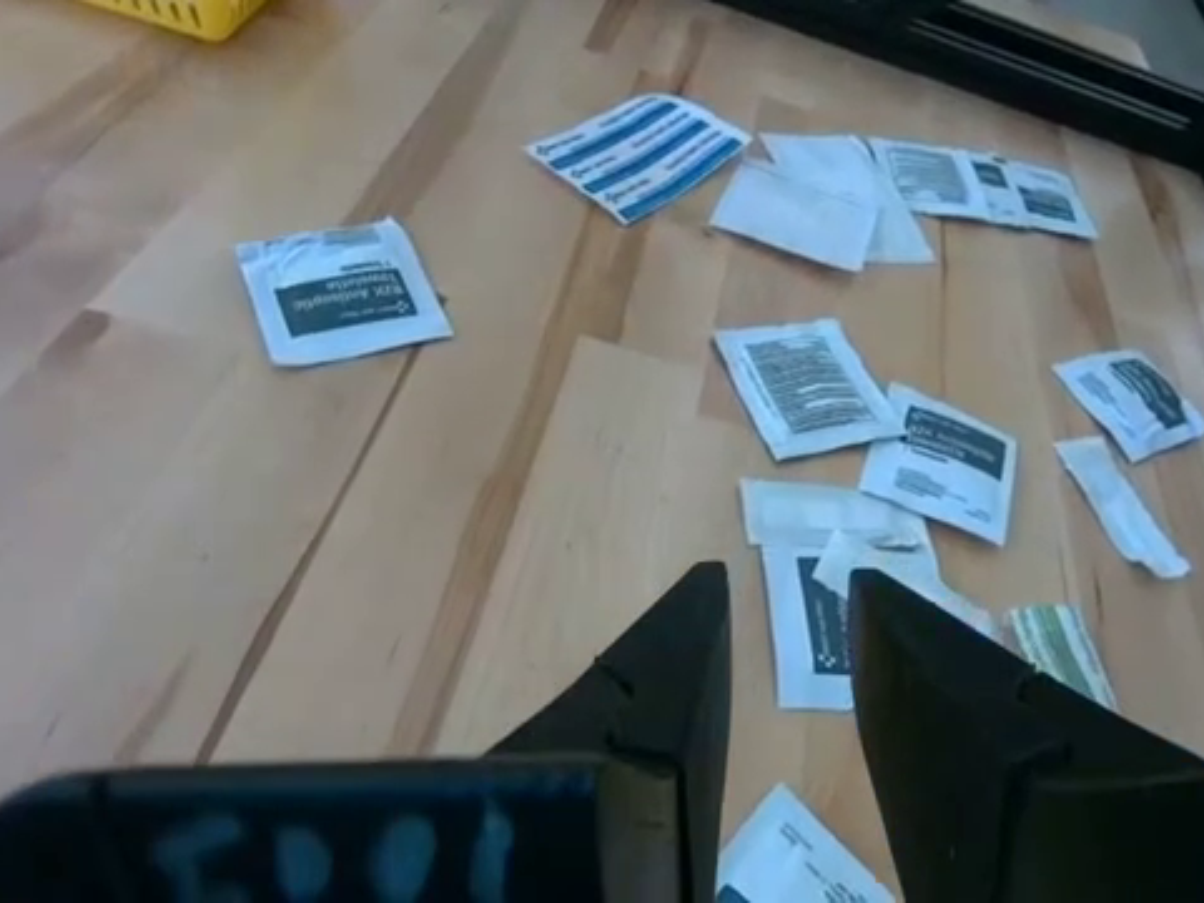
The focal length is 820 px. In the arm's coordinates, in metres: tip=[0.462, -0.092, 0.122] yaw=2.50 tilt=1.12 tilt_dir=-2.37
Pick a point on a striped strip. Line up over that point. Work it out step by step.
Striped strip: pixel (660, 111)
Going straight down, the gripper lands at: (630, 839)
Offset right in the image ≈ -0.016 m (measured parallel to the ground, though from here the point appears right of the landing spot)
Offset up in the image ≈ 0.299 m
Image right, in the arm's axes = (cos(yaw), sin(yaw)) = (cos(2.50), sin(2.50)) = (-0.801, 0.598)
Image up, in the arm's axes = (-sin(yaw), cos(yaw)) = (-0.598, -0.801)
Move = offset right * image right + offset up * image up = -0.016 * (-0.801, 0.598) + 0.299 * (-0.598, -0.801) = (-0.166, -0.249) m
Goal = tip + move = (0.462, -0.092) + (-0.166, -0.249) = (0.296, -0.341) m
Length of the move = sqrt((-0.166)^2 + (-0.249)^2) = 0.299 m
Lined up already (within 0.02 m)? 0.299 >= 0.02, so no
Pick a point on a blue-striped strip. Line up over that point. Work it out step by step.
Blue-striped strip: pixel (678, 186)
Going straight down, the gripper lands at: (630, 839)
Offset right in the image ≈ -0.004 m
Offset up in the image ≈ 0.246 m
Image right, in the arm's axes = (cos(yaw), sin(yaw)) = (cos(2.50), sin(2.50)) = (-0.801, 0.598)
Image up, in the arm's axes = (-sin(yaw), cos(yaw)) = (-0.598, -0.801)
Move = offset right * image right + offset up * image up = -0.004 * (-0.801, 0.598) + 0.246 * (-0.598, -0.801) = (-0.144, -0.199) m
Goal = tip + move = (0.462, -0.092) + (-0.144, -0.199) = (0.318, -0.291) m
Length of the move = sqrt((-0.144)^2 + (-0.199)^2) = 0.246 m
Lined up already (within 0.02 m)? 0.246 >= 0.02, so no
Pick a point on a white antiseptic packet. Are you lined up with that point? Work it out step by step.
White antiseptic packet: pixel (339, 284)
Going straight down, the gripper lands at: (630, 839)
Offset right in the image ≈ -0.106 m
Offset up in the image ≈ 0.150 m
Image right, in the arm's axes = (cos(yaw), sin(yaw)) = (cos(2.50), sin(2.50)) = (-0.801, 0.598)
Image up, in the arm's axes = (-sin(yaw), cos(yaw)) = (-0.598, -0.801)
Move = offset right * image right + offset up * image up = -0.106 * (-0.801, 0.598) + 0.150 * (-0.598, -0.801) = (-0.005, -0.184) m
Goal = tip + move = (0.462, -0.092) + (-0.005, -0.184) = (0.457, -0.276) m
Length of the move = sqrt((-0.005)^2 + (-0.184)^2) = 0.184 m
Lined up (within 0.02 m)? 0.184 >= 0.02, so no
